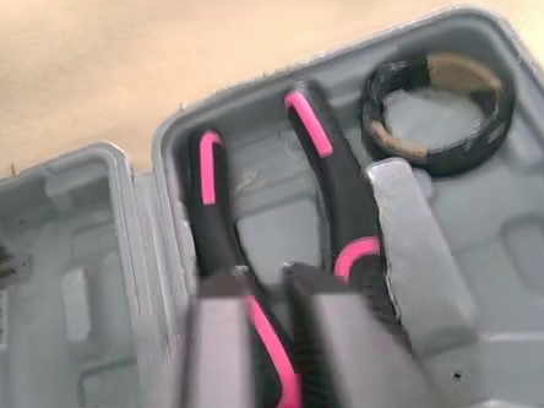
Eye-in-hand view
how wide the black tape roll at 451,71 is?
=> 4.5 centimeters
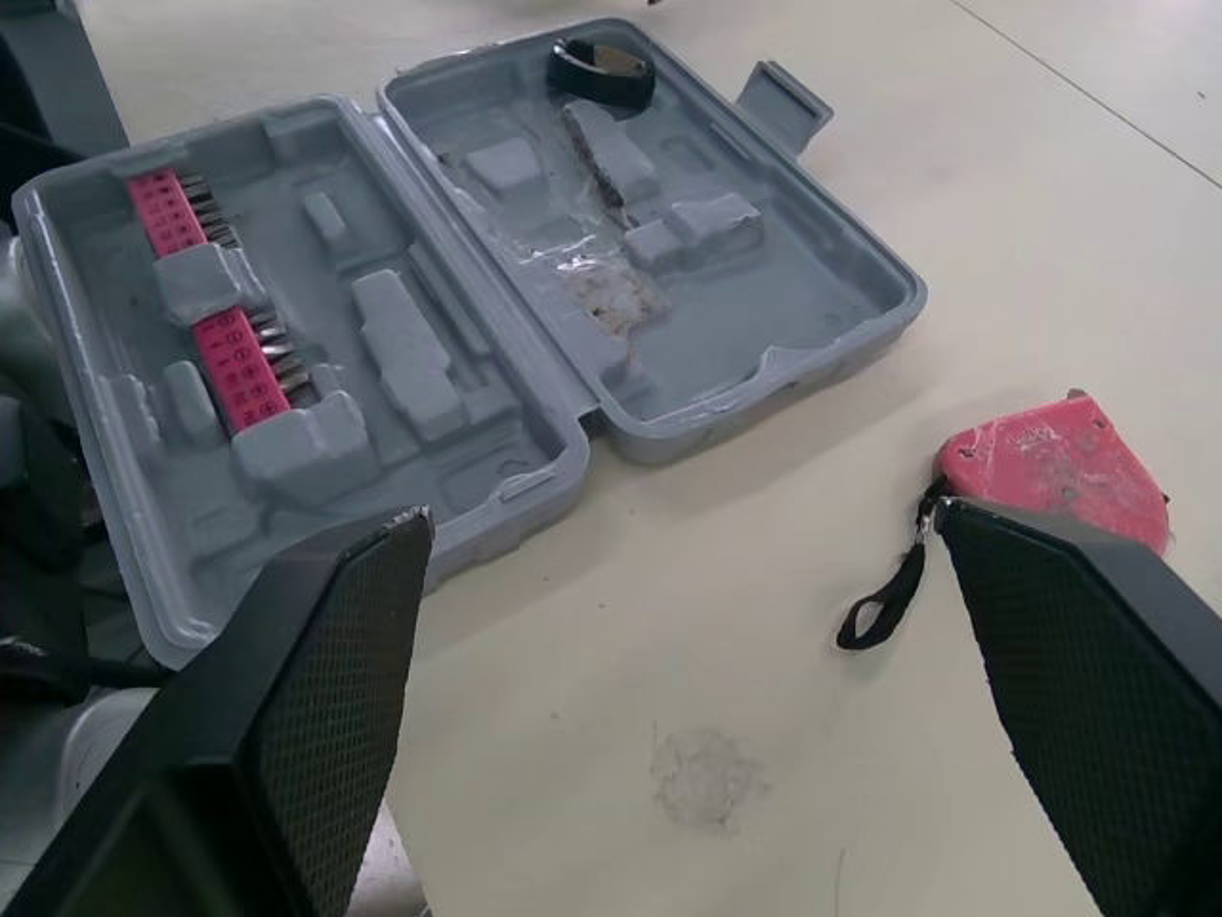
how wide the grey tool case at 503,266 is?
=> 24.6 centimeters
